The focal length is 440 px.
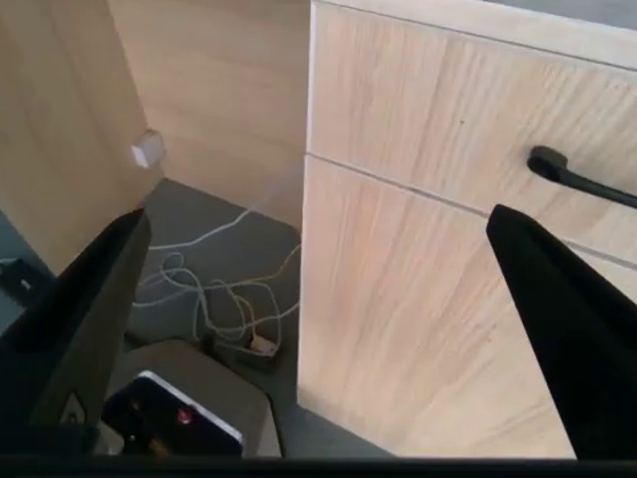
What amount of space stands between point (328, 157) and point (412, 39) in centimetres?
14.1

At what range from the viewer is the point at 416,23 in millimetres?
277

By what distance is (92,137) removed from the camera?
110.2cm

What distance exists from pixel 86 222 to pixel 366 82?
3.643 ft

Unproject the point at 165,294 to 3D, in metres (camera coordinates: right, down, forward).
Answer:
(-0.439, 0.158, 1.220)

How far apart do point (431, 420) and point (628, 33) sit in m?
0.649

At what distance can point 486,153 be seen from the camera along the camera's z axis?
0.335 meters

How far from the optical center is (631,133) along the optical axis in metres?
0.281

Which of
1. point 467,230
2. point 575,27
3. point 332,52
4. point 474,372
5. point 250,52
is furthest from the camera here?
point 250,52

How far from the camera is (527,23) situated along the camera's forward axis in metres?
0.252

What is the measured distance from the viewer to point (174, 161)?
1.344 meters

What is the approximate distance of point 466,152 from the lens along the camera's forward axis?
343mm

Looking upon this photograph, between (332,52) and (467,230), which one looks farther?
(467,230)

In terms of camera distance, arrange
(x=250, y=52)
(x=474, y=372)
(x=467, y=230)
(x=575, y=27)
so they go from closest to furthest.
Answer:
1. (x=575, y=27)
2. (x=467, y=230)
3. (x=474, y=372)
4. (x=250, y=52)

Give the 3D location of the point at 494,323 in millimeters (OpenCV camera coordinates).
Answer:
(185, 89, 472)

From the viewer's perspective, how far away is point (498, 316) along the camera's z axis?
462 millimetres

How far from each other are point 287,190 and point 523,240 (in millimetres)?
1130

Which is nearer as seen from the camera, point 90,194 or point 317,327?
point 317,327

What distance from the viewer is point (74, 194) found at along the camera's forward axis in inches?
43.97

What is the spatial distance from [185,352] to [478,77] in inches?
37.87

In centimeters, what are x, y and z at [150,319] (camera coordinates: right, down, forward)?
(-46.7, 22.4, 118.3)

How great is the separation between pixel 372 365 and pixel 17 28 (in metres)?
0.934

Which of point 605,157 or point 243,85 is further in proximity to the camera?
point 243,85
